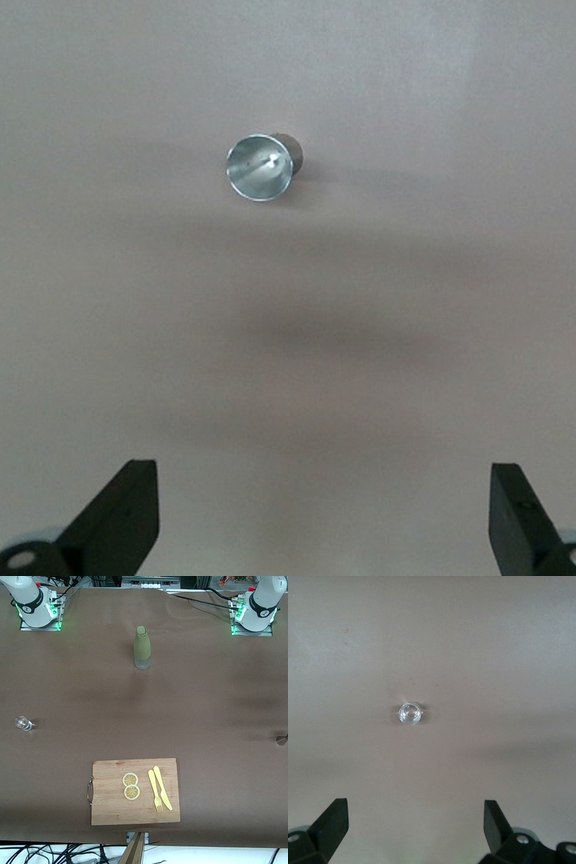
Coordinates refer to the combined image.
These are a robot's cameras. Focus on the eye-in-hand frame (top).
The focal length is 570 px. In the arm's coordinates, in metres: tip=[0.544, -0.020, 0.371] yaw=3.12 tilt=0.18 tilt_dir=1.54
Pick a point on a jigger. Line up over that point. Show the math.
Jigger: at (259, 167)
Spot straight below the gripper: (351, 217)
Offset right in the image ≈ -0.063 m
Offset up in the image ≈ 0.060 m
Image right, in the arm's axes = (cos(yaw), sin(yaw)) = (cos(3.12), sin(3.12)) = (-1.000, 0.022)
Image up, in the arm's axes = (-sin(yaw), cos(yaw)) = (-0.022, -1.000)
Move = offset right × image right + offset up × image up = -0.063 × (-1.000, 0.022) + 0.060 × (-0.022, -1.000) = (0.062, -0.061) m
Target = tip + move = (0.544, -0.020) + (0.062, -0.061) = (0.606, -0.081) m
Length of the move = √(0.062² + (-0.061)²) = 0.087 m
Lined up to begin with (within 0.02 m)? 0.087 ≥ 0.02, so no
